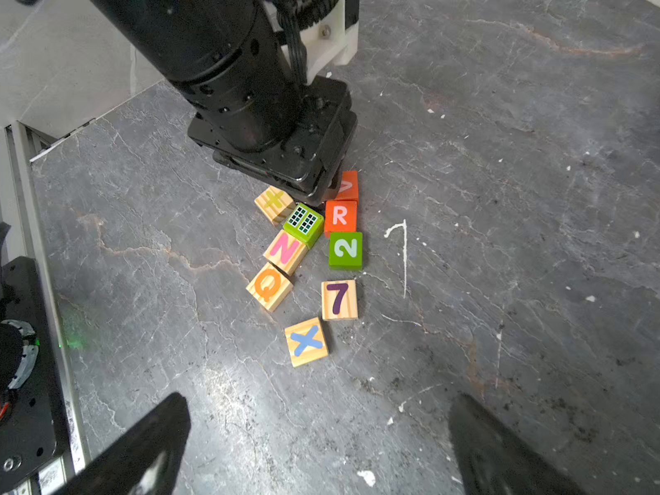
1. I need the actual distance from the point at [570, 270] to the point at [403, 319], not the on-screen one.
14.2cm
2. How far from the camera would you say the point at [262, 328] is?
24.6cm
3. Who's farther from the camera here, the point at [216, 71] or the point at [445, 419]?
The point at [445, 419]
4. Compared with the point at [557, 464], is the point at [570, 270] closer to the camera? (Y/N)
N
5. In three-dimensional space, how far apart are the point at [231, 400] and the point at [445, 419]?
16.9cm
